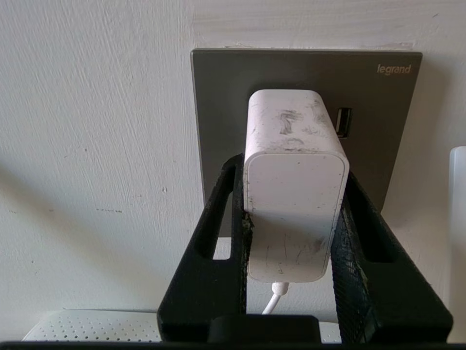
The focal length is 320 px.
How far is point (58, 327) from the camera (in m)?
0.187
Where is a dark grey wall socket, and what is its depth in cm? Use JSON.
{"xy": [364, 80], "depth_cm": 12.1}
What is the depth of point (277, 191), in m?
0.096
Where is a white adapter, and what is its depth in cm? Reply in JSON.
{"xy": [294, 176], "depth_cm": 9.3}
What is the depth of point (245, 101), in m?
0.124
